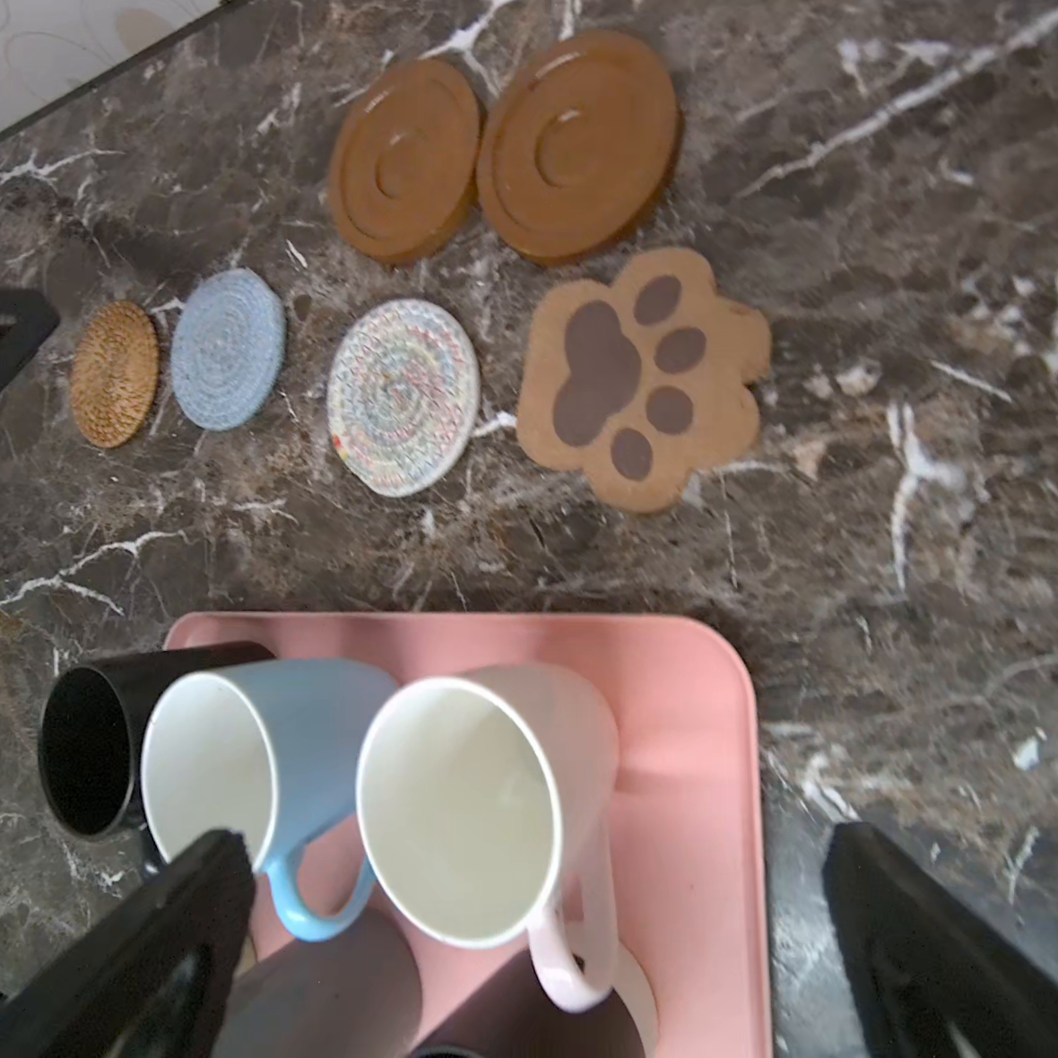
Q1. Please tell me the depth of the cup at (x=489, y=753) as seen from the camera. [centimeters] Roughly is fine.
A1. 27 cm

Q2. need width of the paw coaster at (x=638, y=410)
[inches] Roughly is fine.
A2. 4 in

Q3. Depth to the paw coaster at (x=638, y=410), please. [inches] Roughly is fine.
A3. 11 in

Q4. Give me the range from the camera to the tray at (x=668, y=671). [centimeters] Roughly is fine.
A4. 28 cm

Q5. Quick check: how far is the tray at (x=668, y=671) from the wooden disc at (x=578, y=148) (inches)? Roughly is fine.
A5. 10 in

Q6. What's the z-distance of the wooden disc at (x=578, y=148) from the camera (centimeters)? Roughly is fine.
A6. 31 cm

